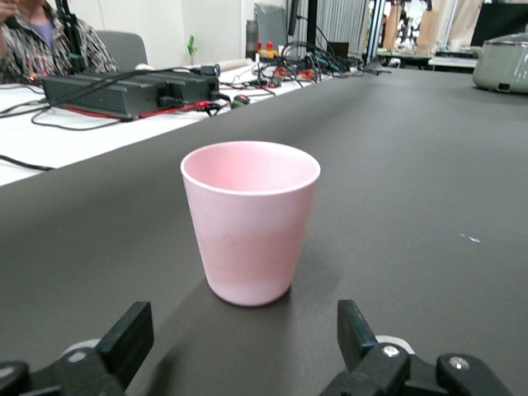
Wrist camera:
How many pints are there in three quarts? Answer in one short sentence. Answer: There are six pints in three quarts.
What's the straight-line gap from fingertip to the pink cup at (250, 219) (centimetres)? Answer: around 5.6 cm
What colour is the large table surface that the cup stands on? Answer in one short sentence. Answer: The table surface is dark grey.
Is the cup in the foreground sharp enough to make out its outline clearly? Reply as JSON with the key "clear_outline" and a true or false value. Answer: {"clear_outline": true}
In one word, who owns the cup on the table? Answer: Unknown
